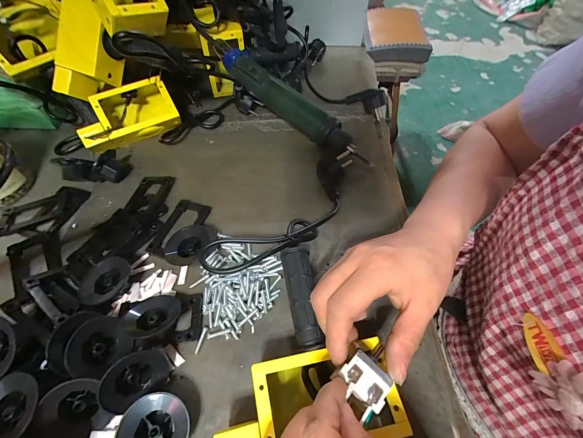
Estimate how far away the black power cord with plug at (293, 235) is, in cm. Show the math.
Opposite edges: (209, 273), (361, 156)
Real size ≈ 21.1 cm
Size in the image = sqrt((361 - 209)^2 + (273 - 156)^2) = 192 px
Focal length ≈ 280 px
Depth = focal length * real size / size in the image = 280 * 21.1 / 192 = 30.8 cm
